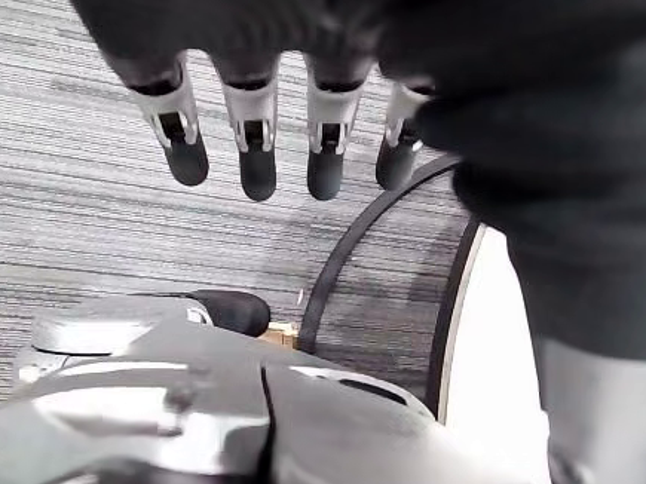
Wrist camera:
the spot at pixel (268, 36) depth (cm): 8.8
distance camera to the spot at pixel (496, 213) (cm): 6.7
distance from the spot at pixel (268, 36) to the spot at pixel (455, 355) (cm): 21.8
